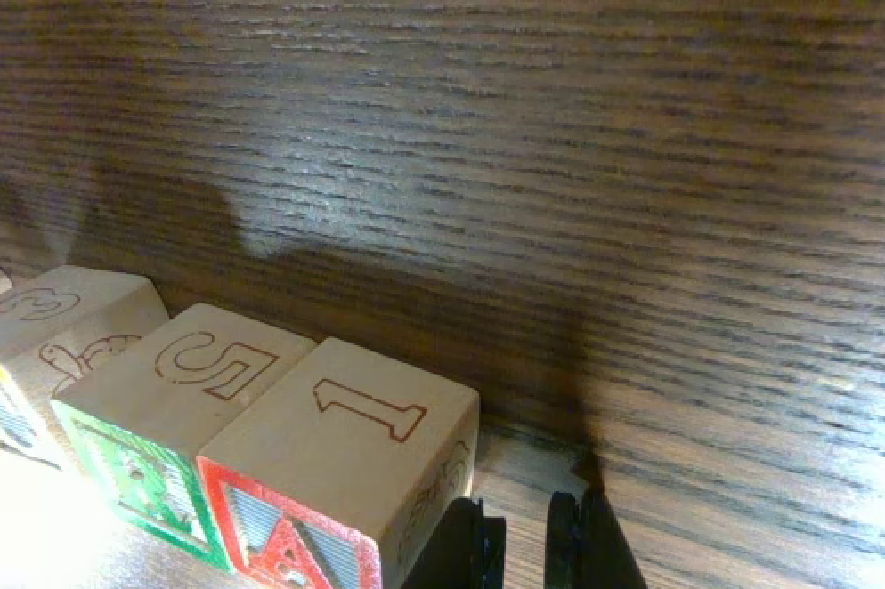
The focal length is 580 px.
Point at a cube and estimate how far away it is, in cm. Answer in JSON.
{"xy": [337, 468], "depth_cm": 7.8}
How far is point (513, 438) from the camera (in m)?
0.096
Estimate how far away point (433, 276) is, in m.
0.085
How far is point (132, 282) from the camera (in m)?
0.113
